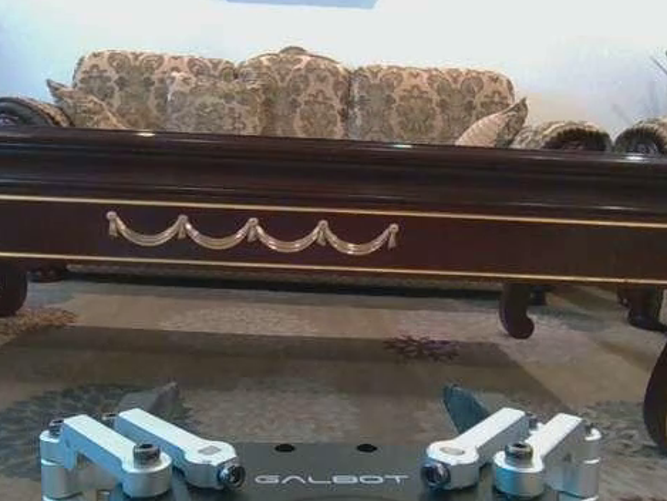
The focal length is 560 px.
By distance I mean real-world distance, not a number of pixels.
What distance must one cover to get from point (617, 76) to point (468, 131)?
107.7 cm

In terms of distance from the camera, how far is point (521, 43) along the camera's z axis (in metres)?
2.931

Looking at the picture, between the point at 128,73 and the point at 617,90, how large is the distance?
245.1 cm

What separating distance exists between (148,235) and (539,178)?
24.10 inches

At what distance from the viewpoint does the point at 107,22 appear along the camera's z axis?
8.945 feet

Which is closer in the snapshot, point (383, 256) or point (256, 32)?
point (383, 256)

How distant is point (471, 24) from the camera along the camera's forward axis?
2.896 meters

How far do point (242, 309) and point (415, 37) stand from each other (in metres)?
1.814

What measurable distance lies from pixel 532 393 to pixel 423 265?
0.543 m

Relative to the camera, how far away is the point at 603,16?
9.672 feet

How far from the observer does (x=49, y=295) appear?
180.6 centimetres

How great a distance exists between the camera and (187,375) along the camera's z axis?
3.990 feet

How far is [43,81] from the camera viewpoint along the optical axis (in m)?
2.722

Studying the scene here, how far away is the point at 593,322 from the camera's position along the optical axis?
6.303 feet

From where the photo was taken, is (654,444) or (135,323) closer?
(654,444)

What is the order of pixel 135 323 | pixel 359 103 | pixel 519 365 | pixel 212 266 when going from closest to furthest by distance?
pixel 212 266 → pixel 519 365 → pixel 135 323 → pixel 359 103

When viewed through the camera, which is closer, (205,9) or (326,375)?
(326,375)

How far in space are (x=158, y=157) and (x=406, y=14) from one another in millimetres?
2368

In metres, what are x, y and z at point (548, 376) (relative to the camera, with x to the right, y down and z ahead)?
(0.515, 0.305, 1.380)

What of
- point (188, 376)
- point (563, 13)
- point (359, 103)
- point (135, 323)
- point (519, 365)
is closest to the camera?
point (188, 376)

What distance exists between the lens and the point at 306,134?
2.535 metres

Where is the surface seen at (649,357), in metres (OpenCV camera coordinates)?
(0.859, 0.295, 1.584)

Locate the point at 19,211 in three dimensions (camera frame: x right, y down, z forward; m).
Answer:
(-0.492, -0.062, 0.832)
